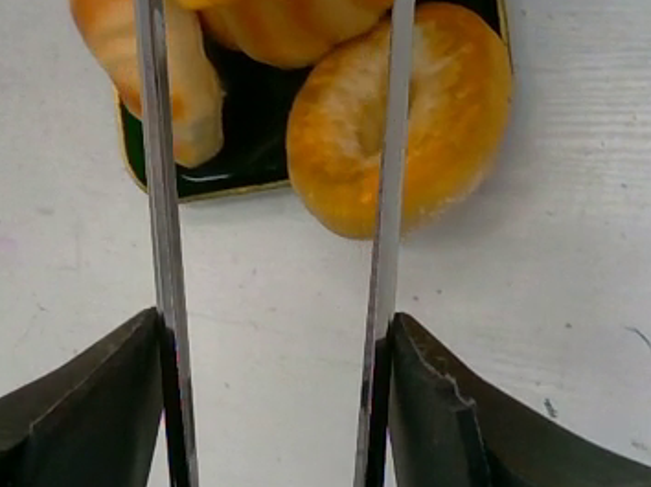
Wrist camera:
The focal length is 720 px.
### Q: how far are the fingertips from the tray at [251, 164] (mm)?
That's about 193 millimetres.

